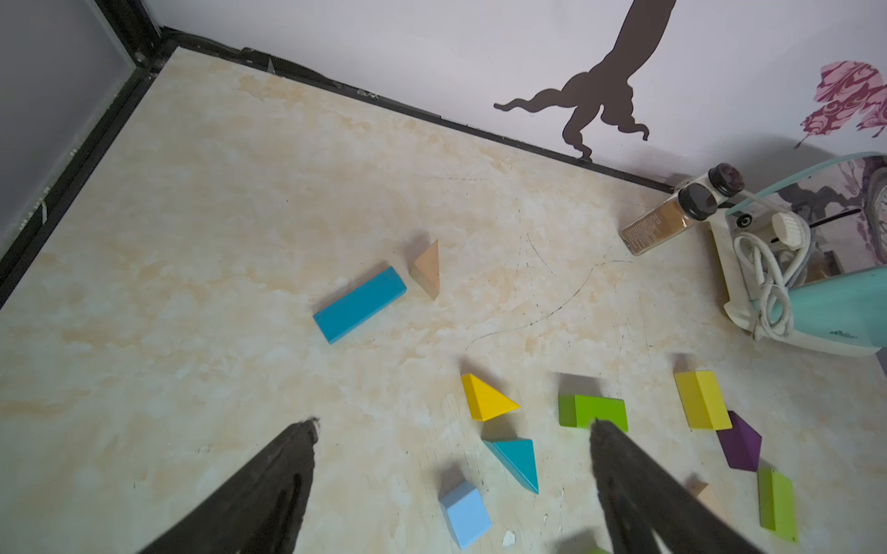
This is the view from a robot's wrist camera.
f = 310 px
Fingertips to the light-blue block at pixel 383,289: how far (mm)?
234 millimeters.
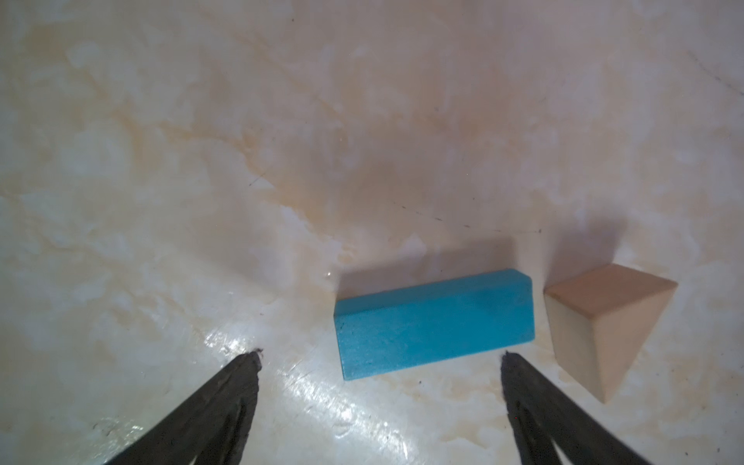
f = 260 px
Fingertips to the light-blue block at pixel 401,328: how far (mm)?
23 millimeters.
